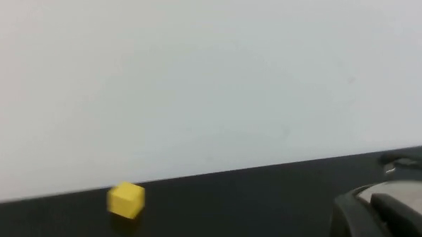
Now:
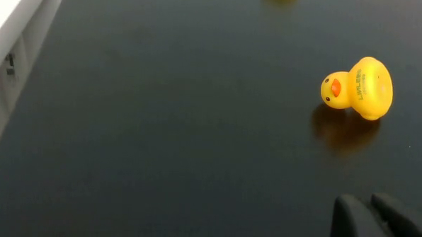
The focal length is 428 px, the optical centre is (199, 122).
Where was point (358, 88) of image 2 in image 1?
out of view
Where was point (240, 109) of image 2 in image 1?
out of view
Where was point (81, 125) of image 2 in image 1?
out of view
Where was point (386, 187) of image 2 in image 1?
out of view
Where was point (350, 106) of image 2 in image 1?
out of view
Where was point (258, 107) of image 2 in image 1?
out of view
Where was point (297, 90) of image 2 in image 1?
out of view
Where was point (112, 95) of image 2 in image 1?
out of view
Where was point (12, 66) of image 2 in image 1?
out of view
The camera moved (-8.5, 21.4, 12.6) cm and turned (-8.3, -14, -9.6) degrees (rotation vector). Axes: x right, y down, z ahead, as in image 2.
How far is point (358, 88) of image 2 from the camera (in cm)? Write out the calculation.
Match in image 1: out of view, so can't triangulate
Estimated depth ≈ 31.1 cm
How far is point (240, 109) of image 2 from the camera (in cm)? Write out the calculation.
Match in image 1: out of view, so can't triangulate
Estimated depth ≈ 32.8 cm
